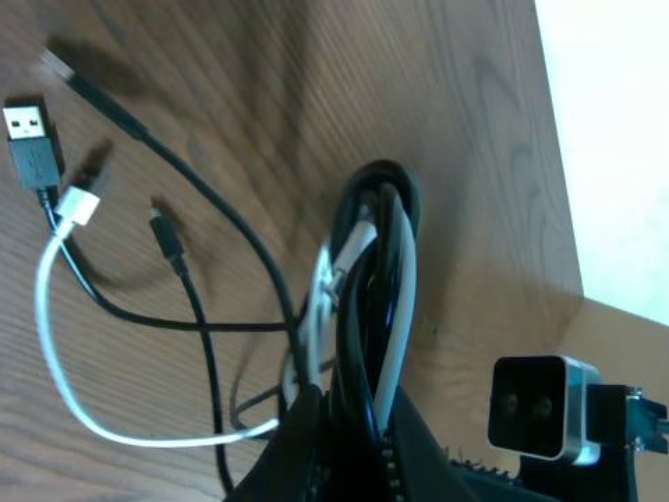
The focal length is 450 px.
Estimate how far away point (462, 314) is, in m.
0.55
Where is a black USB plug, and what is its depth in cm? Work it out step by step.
Location: (31, 144)
Edges: (24, 107), (40, 189)
Size in pixels = √((40 − 24)² + (189 − 107)²) = 84 px
Actual size ≈ 3.4 cm
Depth = focal length × actual size / size in pixels = 450 × 3.4 / 84 = 18.2 cm
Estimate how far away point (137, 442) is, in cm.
27.0
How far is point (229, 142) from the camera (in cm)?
25.4
